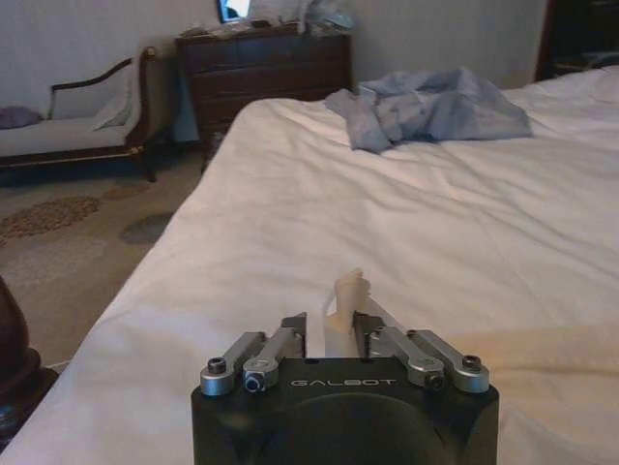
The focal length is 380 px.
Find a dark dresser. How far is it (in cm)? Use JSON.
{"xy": [244, 68], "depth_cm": 260.7}
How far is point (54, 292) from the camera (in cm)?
156.6
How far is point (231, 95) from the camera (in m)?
2.686
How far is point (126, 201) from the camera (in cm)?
241.2
